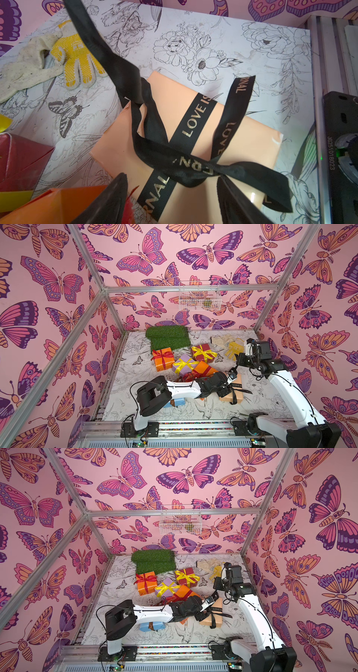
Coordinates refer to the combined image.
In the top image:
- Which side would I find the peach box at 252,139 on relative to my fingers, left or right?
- right
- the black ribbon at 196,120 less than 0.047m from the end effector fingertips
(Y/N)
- N
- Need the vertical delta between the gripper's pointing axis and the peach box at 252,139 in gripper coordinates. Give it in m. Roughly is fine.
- up 0.01m
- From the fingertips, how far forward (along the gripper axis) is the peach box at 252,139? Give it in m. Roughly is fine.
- 0.03m
